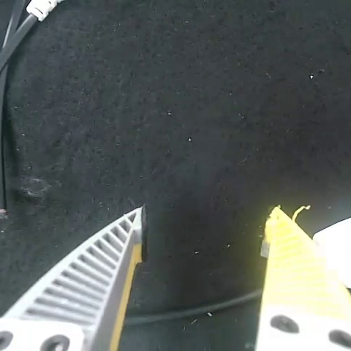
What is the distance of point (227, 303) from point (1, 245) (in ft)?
0.354

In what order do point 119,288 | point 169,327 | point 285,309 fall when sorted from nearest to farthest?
point 285,309 < point 119,288 < point 169,327

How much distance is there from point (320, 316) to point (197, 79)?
14.0 cm

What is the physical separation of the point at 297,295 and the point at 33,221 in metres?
0.122

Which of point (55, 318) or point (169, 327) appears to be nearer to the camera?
point (55, 318)

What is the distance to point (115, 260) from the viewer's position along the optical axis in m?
0.103

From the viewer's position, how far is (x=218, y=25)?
19.5cm

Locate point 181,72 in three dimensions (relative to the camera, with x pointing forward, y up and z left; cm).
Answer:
(18.5, 5.8, -0.3)

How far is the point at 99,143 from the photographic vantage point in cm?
16.9

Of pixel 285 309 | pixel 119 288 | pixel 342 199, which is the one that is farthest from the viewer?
pixel 342 199

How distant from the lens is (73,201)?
0.529 feet

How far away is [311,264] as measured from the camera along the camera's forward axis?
0.093 metres

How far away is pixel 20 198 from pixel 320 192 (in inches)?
5.98

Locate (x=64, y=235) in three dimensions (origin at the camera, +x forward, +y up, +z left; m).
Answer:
(0.157, -0.028, 0.052)

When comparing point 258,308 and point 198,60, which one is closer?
point 258,308

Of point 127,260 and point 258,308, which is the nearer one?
point 127,260

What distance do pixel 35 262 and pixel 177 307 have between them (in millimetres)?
68

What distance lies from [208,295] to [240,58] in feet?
0.426

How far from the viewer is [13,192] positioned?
159mm

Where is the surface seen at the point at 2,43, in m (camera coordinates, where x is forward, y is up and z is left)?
(0.173, 0.068, 0.090)

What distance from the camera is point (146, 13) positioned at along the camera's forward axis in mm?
191

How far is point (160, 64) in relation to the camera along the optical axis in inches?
7.24

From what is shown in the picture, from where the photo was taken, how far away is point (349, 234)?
15.5 cm
